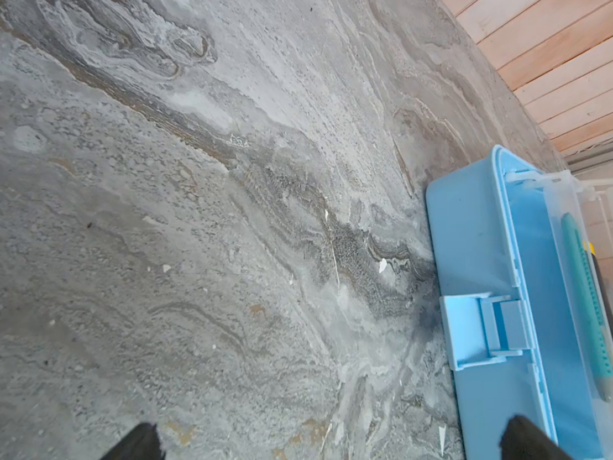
The estimated distance from the box at (480, 254) to the spot at pixel (168, 20) is 26 centimetres.
Between the spot at pixel (299, 57) and the spot at pixel (194, 420), the one that lies farther from the camera is the spot at pixel (299, 57).
From the spot at pixel (48, 351) to the spot at pixel (338, 438) it is 15 centimetres.
Taking depth into account, the spot at pixel (299, 57) and the spot at pixel (238, 375) are 20 centimetres apart.
The estimated depth of the box at (480, 254) from the camera is 28 centimetres.
The real-world distance between the spot at pixel (194, 420) and the spot at pixel (281, 295) is approximately 7 centimetres.
The depth gap between the spot at pixel (48, 351) and the farther spot at pixel (238, 375) is 4 centimetres.
The range from the camera to the spot at pixel (338, 438) is 22 centimetres.
